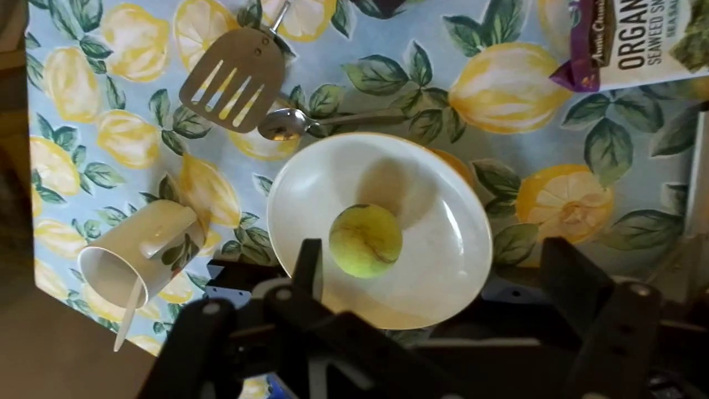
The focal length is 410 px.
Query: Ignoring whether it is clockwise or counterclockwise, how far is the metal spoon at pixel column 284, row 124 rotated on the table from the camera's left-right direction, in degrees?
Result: 2
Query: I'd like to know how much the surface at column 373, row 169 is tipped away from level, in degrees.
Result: 14
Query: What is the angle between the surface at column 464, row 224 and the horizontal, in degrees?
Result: 39
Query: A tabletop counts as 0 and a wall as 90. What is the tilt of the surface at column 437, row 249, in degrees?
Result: 17
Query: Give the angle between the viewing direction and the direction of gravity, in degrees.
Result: 33
